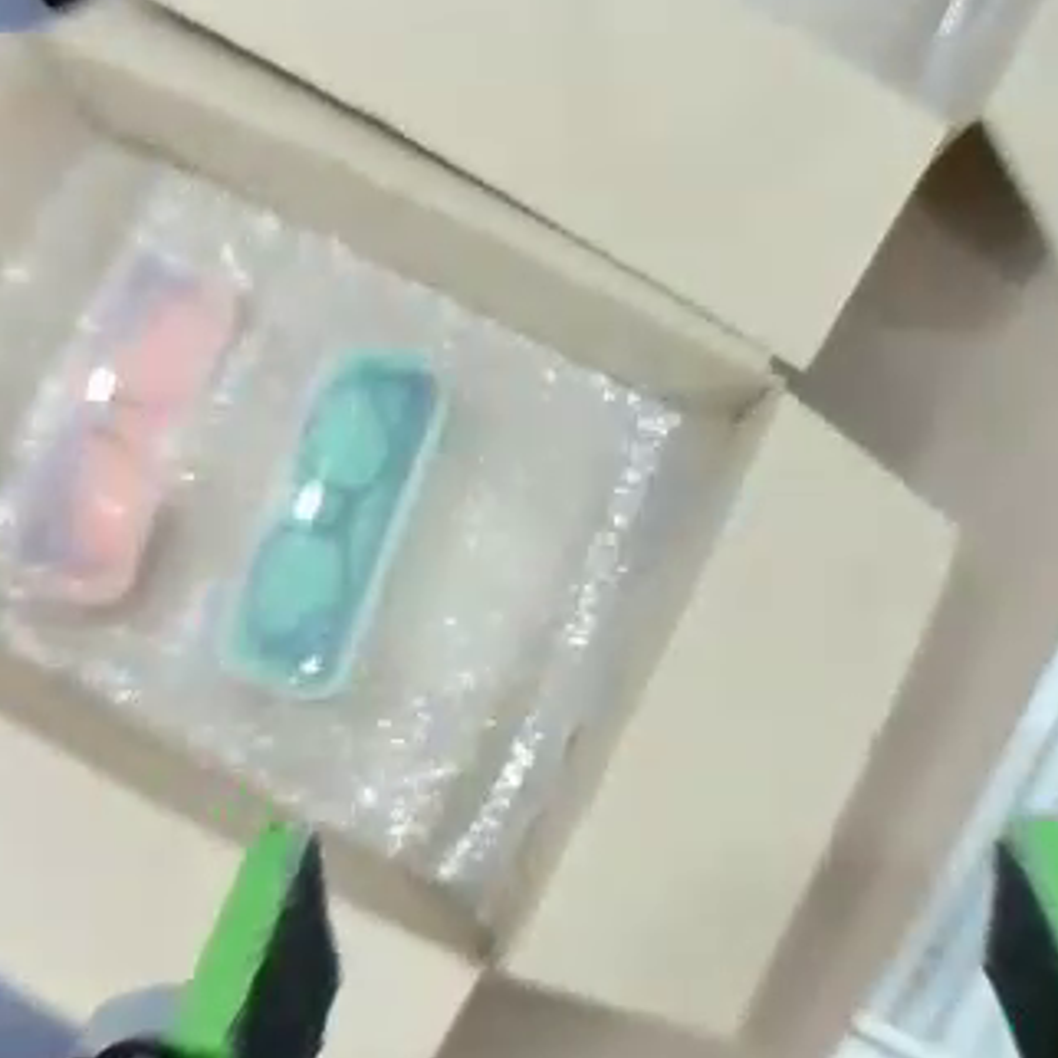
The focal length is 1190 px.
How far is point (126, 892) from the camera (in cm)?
42.3
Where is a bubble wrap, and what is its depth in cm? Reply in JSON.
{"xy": [428, 760], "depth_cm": 51.9}
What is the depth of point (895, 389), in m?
0.56
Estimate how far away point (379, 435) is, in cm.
52.1
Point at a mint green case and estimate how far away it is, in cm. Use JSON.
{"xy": [369, 432], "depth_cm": 52.1}
